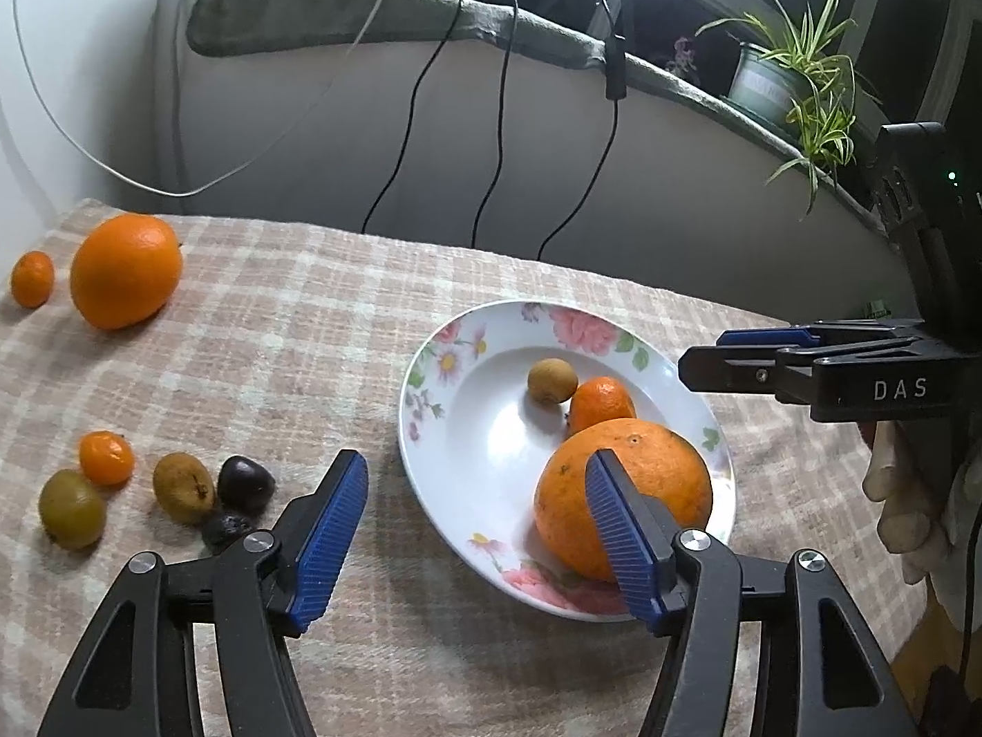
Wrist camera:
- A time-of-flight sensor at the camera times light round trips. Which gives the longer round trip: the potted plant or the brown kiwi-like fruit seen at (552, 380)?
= the potted plant
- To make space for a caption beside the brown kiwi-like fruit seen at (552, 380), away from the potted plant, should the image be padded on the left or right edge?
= left
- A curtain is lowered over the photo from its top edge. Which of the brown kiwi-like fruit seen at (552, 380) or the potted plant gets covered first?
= the potted plant
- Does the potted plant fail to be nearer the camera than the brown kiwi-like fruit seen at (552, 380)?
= yes
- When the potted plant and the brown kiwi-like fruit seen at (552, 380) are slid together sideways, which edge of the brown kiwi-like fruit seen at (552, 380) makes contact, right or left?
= right
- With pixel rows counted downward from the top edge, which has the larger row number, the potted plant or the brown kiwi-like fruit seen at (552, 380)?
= the brown kiwi-like fruit
